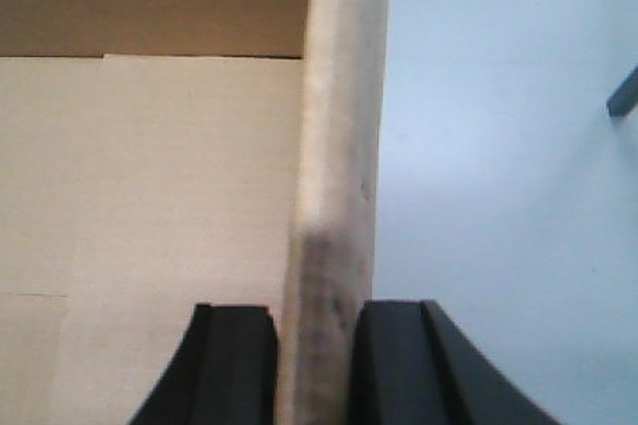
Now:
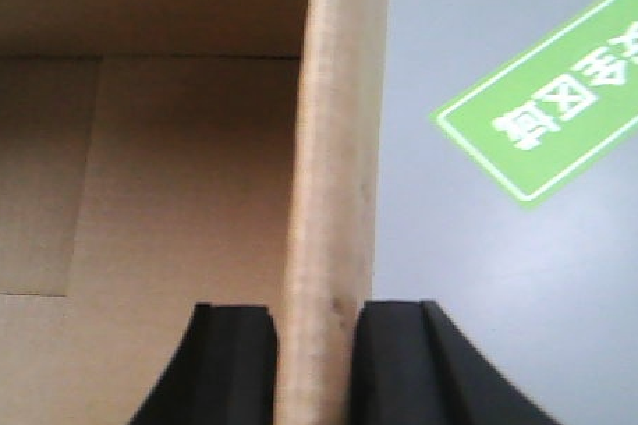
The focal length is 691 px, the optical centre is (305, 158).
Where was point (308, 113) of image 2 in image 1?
[307, 112]
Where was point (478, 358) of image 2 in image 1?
on the gripper
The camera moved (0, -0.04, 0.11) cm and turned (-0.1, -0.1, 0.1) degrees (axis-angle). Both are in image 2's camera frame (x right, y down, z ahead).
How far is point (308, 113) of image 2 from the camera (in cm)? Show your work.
In image 1: (307, 112)
Lens distortion: small
With the camera's turn undone = (307, 112) rotated by (0.1, 0.1, -0.1) degrees = (308, 111)
Disparity in y = 111 − 113 = -2 px, too small to triangulate
Depth ≈ 11.0 cm
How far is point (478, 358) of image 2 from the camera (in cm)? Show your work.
In image 1: it moves with the camera, so can't triangulate
Depth ≈ 9.4 cm
